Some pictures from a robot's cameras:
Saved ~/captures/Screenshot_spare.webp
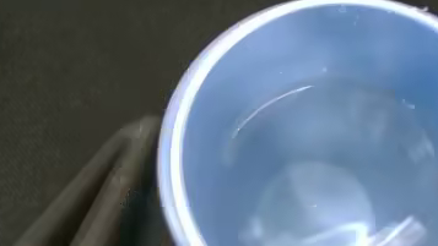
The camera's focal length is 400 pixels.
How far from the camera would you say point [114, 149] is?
Approx. 10.8 cm
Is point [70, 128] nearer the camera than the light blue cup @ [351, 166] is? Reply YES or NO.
NO
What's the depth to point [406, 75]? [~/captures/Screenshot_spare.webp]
Approx. 9.0 cm
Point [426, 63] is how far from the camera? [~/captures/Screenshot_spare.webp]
Approx. 8.5 cm
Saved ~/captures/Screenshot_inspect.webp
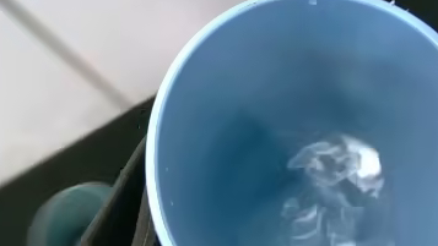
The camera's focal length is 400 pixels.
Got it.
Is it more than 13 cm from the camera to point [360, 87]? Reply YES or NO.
NO
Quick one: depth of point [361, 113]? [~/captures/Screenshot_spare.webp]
Approx. 10.3 cm
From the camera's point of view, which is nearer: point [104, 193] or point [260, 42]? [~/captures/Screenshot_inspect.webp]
Point [260, 42]
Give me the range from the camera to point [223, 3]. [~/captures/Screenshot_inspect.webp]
Approx. 42.3 cm
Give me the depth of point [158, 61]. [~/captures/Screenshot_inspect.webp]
Approx. 44.7 cm
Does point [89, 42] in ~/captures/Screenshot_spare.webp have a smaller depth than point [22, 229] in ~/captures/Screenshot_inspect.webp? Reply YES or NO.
YES
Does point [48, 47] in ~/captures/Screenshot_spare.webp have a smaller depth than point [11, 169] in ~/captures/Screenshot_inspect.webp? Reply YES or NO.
YES
